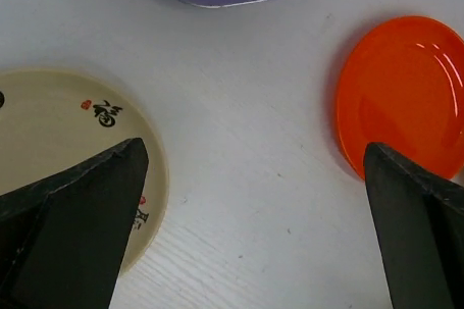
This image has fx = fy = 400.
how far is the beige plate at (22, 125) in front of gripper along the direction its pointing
0.067 metres more.
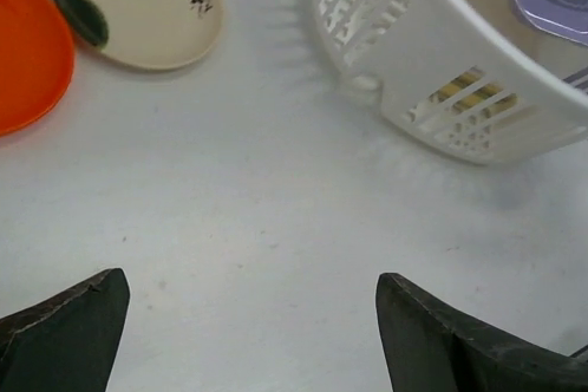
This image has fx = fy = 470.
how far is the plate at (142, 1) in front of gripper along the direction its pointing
0.338 metres more.
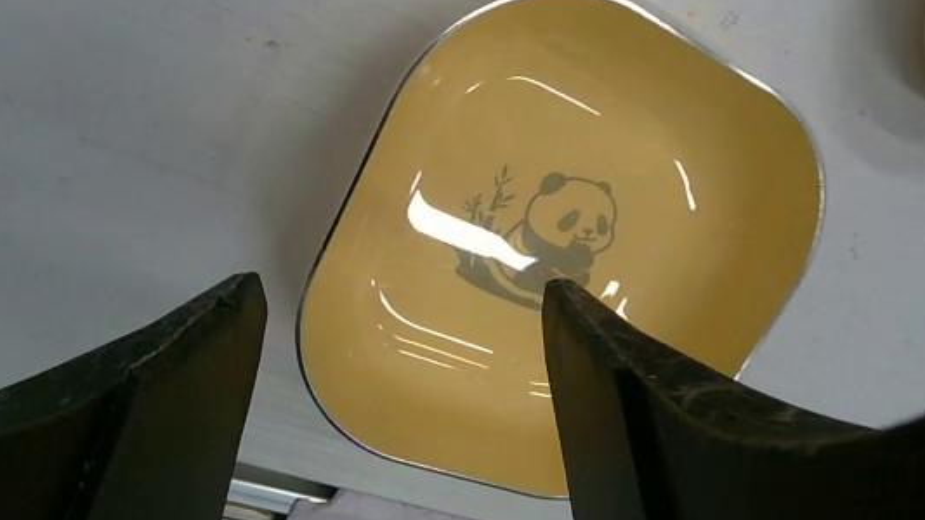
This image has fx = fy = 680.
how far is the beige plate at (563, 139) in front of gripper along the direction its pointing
0.073 metres more.
